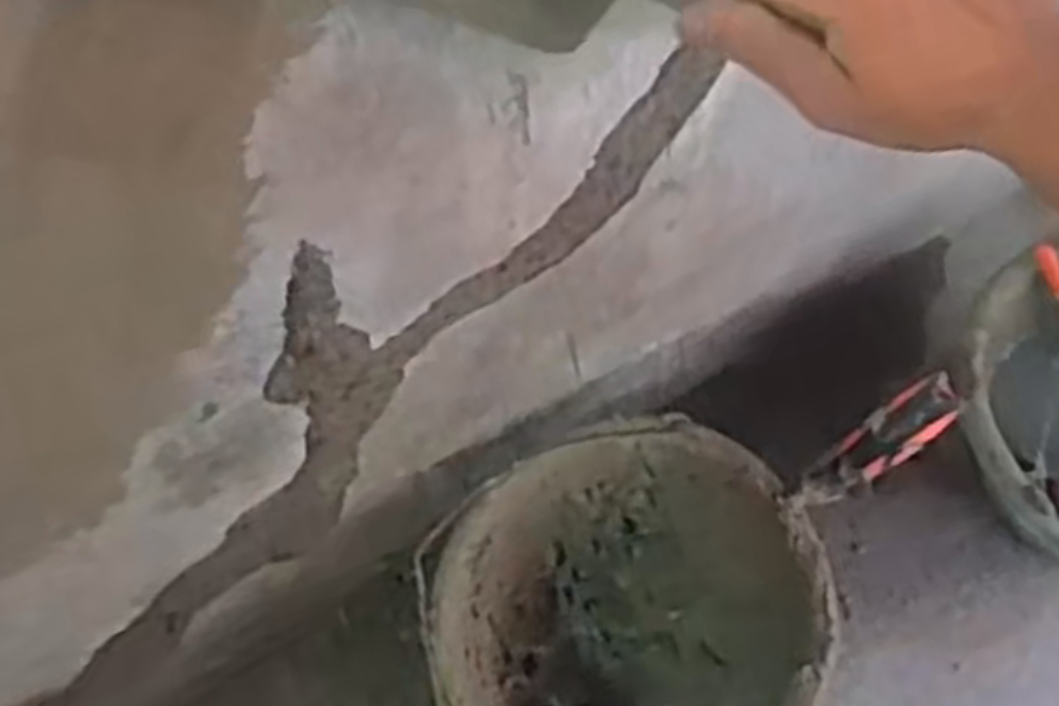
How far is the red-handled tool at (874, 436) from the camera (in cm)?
82.0
